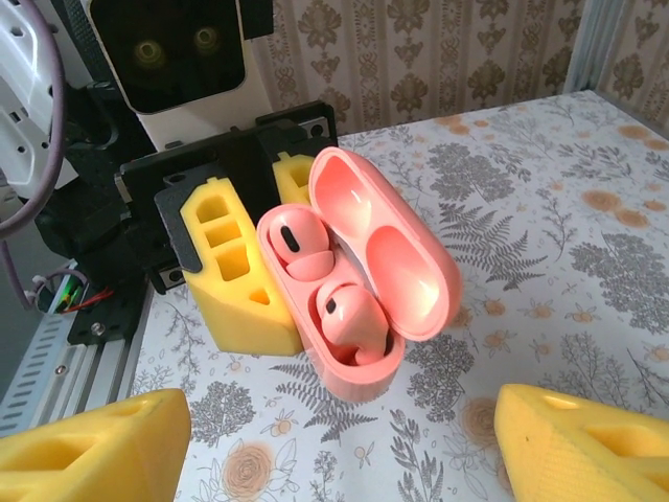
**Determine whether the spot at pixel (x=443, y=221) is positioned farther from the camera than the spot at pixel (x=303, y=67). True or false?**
false

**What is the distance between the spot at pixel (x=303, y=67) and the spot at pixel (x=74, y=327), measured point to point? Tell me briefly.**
Best guess: 51.1cm.

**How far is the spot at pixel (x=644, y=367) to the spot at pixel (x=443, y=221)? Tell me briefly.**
Roughly 24.7cm in a straight line.

